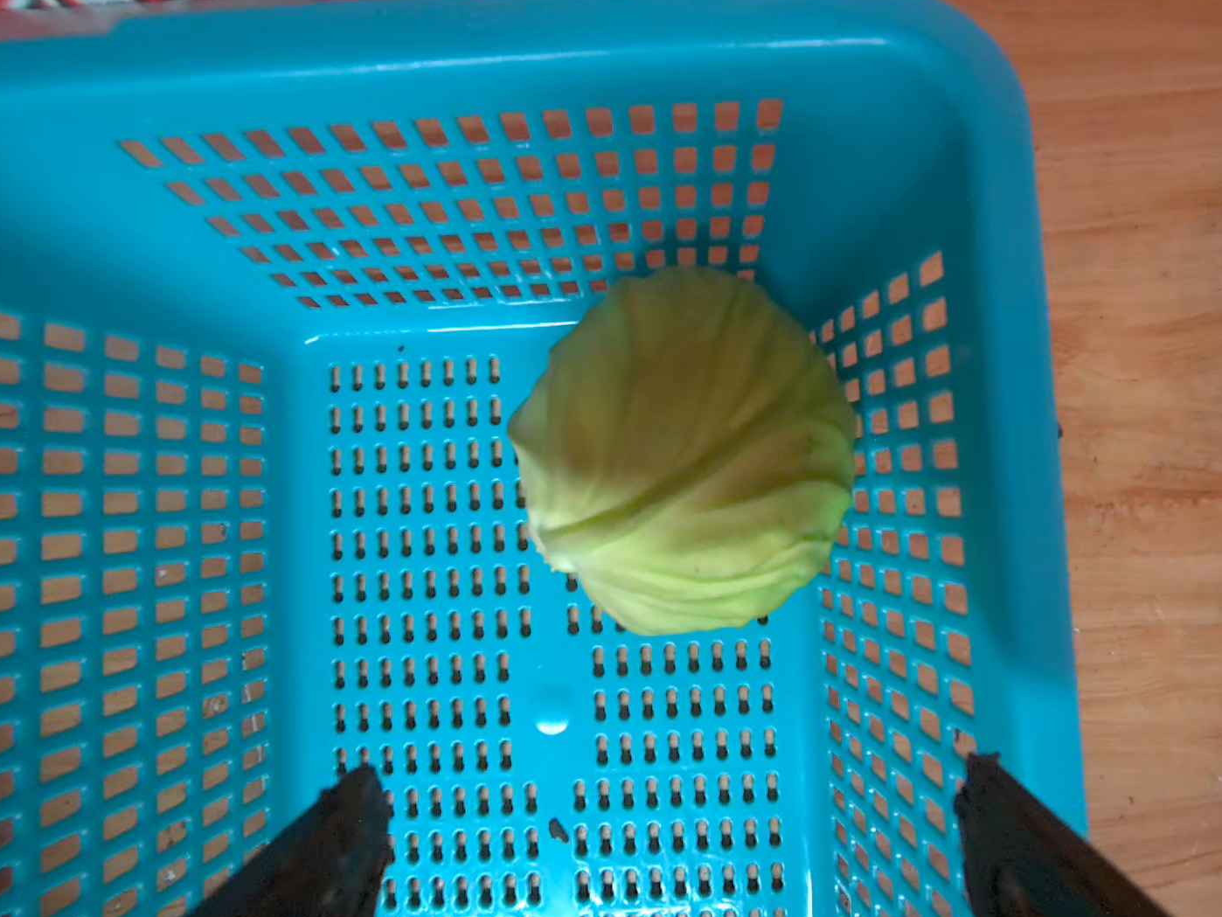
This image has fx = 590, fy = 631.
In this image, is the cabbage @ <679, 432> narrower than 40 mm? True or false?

false

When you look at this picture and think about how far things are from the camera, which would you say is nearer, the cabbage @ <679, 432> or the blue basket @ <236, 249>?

cabbage

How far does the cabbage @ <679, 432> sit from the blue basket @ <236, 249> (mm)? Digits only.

154

